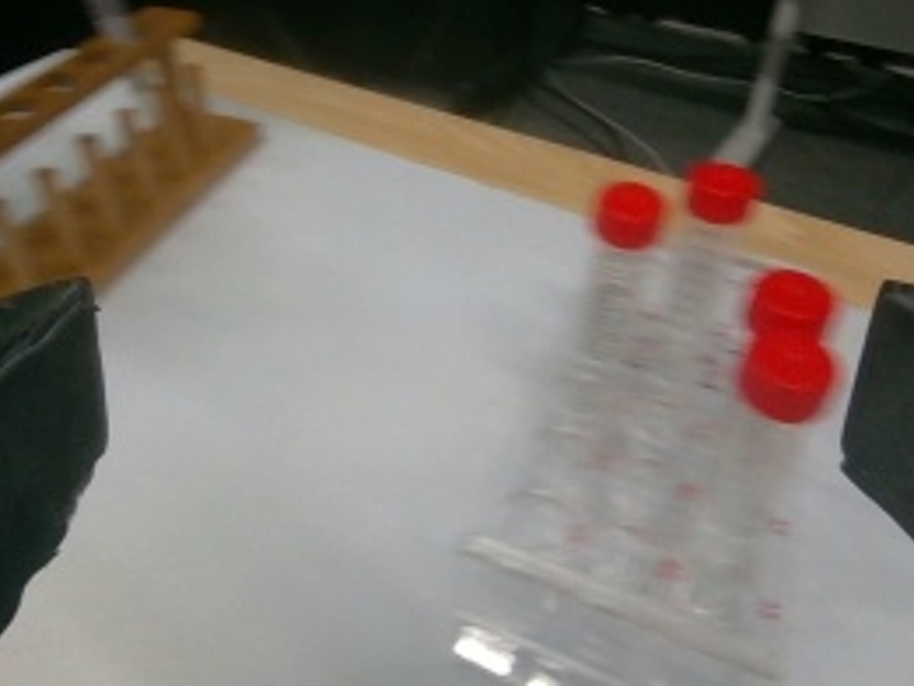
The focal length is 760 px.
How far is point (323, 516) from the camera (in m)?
0.288
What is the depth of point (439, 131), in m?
0.551
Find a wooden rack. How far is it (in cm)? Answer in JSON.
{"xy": [103, 218], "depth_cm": 39.2}
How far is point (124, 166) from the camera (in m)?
0.451
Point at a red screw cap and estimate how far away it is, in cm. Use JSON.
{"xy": [628, 204], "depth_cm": 21.8}
